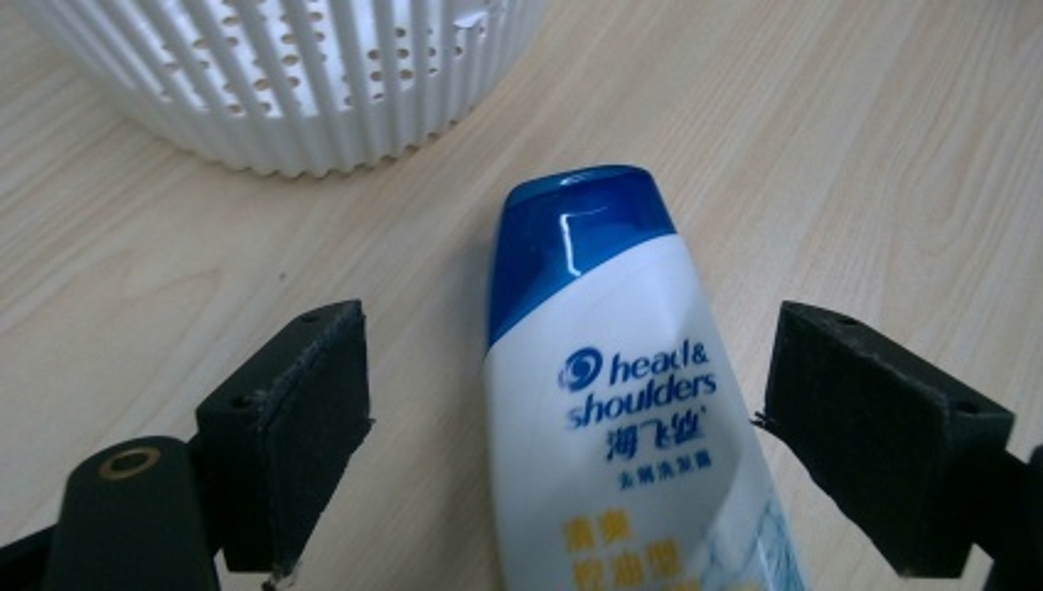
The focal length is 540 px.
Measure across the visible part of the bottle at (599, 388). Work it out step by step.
True size ≈ 5.2 cm
Endpoints: (490, 400), (732, 374)
Size in the image = sqrt((732 - 490)^2 + (400 - 374)^2) = 243 px
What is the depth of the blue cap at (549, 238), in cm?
13.3
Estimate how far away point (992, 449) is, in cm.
6.3
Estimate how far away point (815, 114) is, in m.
0.188
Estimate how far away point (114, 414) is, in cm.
12.6
